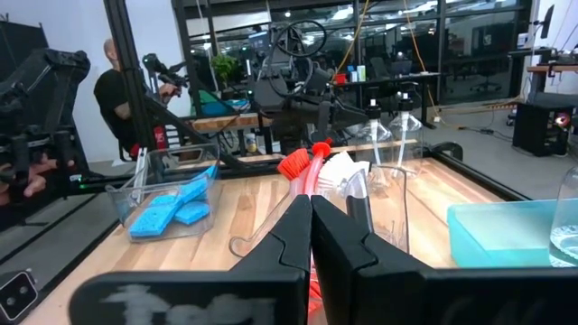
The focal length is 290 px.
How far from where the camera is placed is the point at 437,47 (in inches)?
169.19

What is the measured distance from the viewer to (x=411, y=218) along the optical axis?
1.626 ft

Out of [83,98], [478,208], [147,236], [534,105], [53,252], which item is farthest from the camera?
[83,98]

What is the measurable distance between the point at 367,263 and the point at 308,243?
0.015 m

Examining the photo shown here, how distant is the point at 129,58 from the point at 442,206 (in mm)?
726

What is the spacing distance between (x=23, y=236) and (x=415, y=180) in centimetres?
303.0

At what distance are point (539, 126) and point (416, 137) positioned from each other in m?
3.134

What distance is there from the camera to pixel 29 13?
10.196 ft

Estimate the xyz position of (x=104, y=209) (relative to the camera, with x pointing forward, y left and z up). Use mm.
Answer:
(2734, 1719, -449)

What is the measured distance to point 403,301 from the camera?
0.041m

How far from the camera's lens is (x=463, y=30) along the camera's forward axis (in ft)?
13.888

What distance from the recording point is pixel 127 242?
0.513m

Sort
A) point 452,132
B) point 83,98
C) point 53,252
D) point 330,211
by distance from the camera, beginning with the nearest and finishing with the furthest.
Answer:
1. point 330,211
2. point 53,252
3. point 83,98
4. point 452,132

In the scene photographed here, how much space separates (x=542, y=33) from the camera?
336.9cm

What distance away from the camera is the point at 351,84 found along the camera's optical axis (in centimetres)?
396.7

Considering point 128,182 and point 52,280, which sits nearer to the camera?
point 52,280

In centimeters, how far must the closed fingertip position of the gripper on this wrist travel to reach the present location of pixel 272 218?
44.3

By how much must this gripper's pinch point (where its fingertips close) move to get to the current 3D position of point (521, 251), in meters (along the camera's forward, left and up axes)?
(0.269, -0.294, -0.098)

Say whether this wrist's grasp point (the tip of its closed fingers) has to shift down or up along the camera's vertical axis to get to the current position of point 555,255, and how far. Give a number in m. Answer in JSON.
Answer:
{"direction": "down", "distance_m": 0.091}

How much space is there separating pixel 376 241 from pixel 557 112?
3.704 m

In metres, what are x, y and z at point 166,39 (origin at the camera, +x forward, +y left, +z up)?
(3.626, 1.502, 1.525)

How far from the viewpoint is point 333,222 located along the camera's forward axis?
81 millimetres

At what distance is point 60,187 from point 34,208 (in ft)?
8.694

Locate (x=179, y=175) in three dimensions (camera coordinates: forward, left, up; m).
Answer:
(0.761, 0.281, -0.035)

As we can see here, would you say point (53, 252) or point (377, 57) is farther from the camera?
point (377, 57)

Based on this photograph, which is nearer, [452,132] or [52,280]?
[52,280]

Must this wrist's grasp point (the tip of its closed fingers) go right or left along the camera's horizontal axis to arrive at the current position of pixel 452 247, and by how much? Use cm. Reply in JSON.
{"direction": "right", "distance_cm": 20.9}
